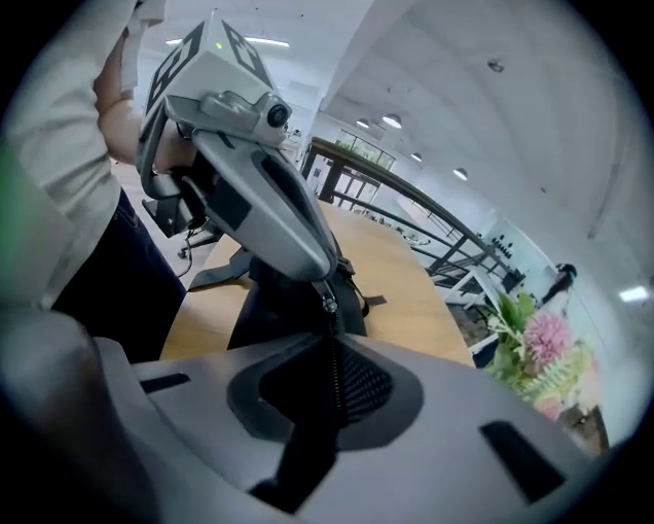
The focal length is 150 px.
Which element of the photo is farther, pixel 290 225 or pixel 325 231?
pixel 325 231

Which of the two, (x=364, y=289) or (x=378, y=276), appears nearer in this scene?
(x=364, y=289)

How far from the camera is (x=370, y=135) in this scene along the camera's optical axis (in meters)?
5.070

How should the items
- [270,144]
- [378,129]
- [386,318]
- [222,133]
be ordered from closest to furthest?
[222,133] < [270,144] < [386,318] < [378,129]

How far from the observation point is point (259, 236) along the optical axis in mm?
78

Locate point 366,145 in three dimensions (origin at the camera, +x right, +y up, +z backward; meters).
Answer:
(1.629, 4.836, -5.423)

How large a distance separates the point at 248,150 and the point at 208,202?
1.66 inches

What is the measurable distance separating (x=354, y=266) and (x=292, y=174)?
0.381m

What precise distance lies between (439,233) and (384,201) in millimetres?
2688

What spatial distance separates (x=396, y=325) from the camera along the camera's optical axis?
1.173 ft

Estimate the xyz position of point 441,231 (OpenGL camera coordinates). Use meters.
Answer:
(4.381, 1.171, -5.051)

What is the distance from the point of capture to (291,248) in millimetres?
81

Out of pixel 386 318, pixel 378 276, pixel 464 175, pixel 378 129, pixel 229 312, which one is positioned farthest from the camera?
pixel 378 129

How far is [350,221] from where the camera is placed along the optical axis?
686 mm

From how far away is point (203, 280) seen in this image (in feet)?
0.795

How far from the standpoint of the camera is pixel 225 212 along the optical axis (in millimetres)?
72

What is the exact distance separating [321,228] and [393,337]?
1.119 feet

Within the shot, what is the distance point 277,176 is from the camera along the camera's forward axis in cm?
10.3

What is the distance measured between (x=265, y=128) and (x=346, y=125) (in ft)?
23.681

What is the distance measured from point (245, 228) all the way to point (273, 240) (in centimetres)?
1.6

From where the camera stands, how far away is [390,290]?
447mm

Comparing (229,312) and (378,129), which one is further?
(378,129)

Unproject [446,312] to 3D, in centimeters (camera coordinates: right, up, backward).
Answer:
(45.3, -19.3, -48.5)
